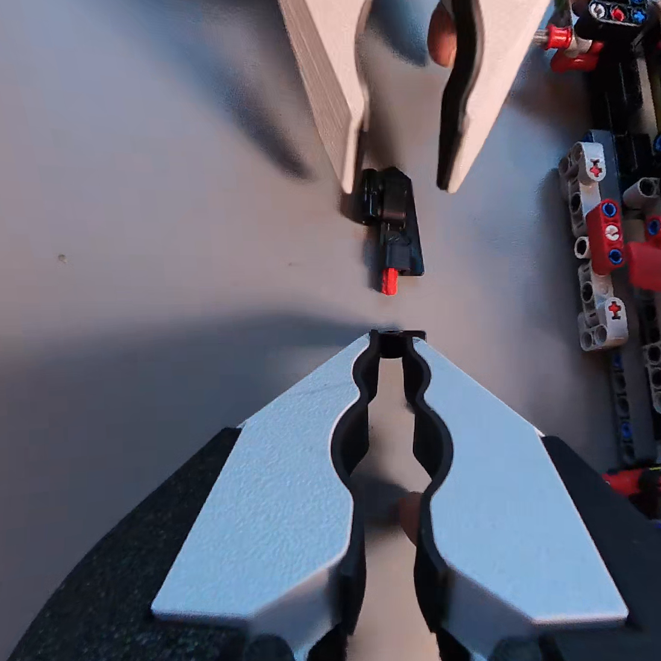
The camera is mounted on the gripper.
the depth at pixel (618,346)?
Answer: Pixel (618,346) sits about 6.1 inches away.
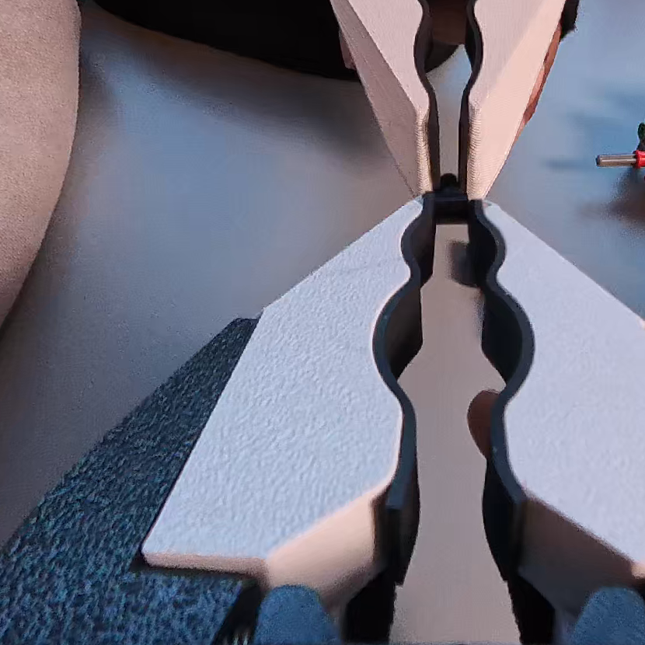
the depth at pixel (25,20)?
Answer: Pixel (25,20) sits about 9.6 inches away.
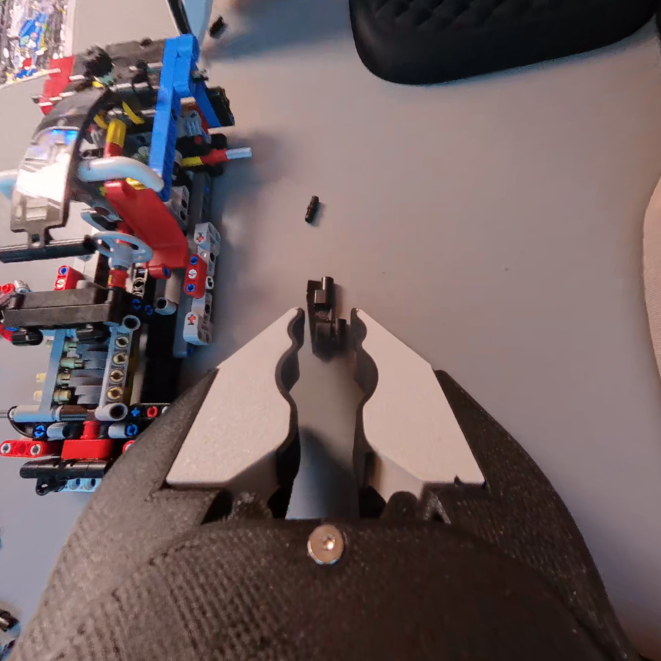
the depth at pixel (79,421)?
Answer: Pixel (79,421) sits about 5.6 inches away.
